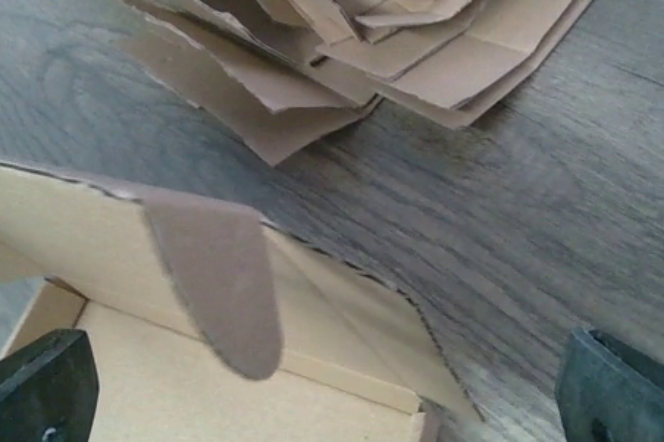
Operator: how much do i slide the jaws over and up or down so they're lined up on the corrugated brown paper box @ [171, 278]
Report lengths in inches. Round it.
Robot: 1 in to the left / 1 in up
Operator: Along the viewing direction, how far away is the corrugated brown paper box @ [171, 278] in inches? Round it.
Robot: about 3 in
